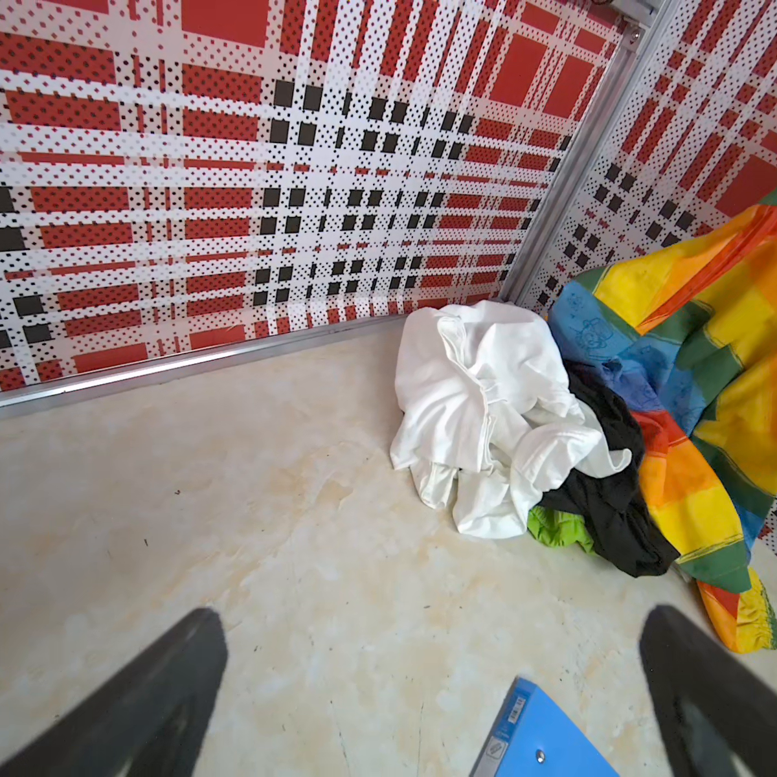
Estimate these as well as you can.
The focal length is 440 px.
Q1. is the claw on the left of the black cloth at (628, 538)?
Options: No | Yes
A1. Yes

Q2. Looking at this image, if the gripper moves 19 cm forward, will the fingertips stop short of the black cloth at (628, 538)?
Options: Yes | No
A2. Yes

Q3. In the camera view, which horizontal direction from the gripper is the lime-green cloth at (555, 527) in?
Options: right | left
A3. right

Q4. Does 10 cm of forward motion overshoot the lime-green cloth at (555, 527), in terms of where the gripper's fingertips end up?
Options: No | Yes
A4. No

